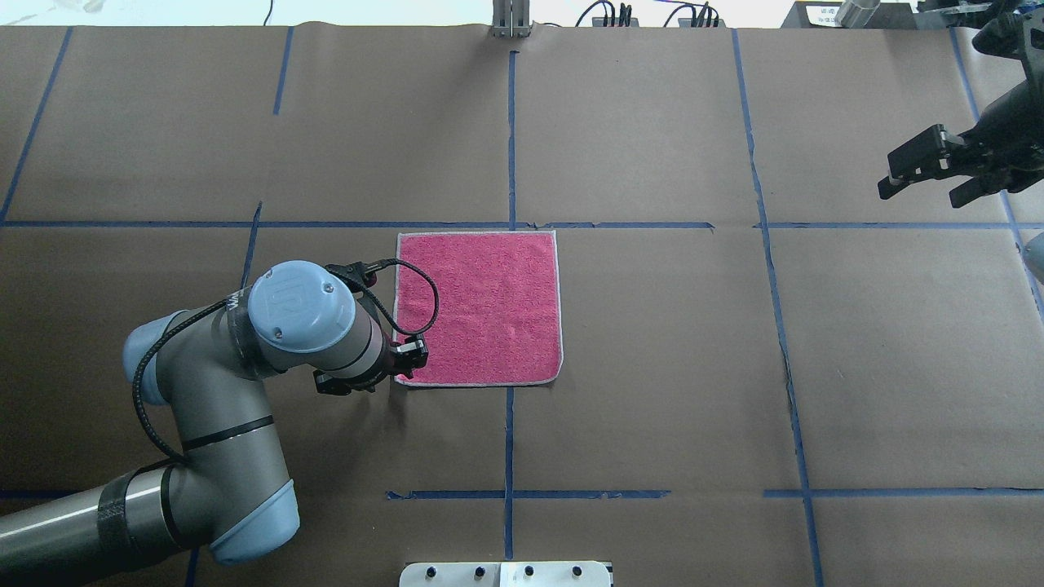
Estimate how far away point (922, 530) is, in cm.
74.3
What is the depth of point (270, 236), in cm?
89.0
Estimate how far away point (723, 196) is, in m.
0.924
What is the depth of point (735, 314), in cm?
85.1
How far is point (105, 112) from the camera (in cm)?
97.2
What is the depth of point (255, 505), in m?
0.477
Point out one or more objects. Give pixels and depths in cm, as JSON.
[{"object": "steel metal cup", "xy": [852, 14], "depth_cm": 107.7}, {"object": "aluminium profile post", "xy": [511, 18], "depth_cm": 99.2}]
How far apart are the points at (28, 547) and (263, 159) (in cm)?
64.4
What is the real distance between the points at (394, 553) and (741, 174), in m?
0.769
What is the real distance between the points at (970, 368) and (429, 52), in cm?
99.7
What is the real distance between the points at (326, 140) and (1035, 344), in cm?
112.7
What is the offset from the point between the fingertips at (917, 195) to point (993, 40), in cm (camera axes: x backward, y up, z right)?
12.2, 11.9, -1.6
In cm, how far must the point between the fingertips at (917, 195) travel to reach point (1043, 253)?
21.5
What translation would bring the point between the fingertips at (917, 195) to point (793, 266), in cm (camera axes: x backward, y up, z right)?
-23.6, -6.8, -2.8
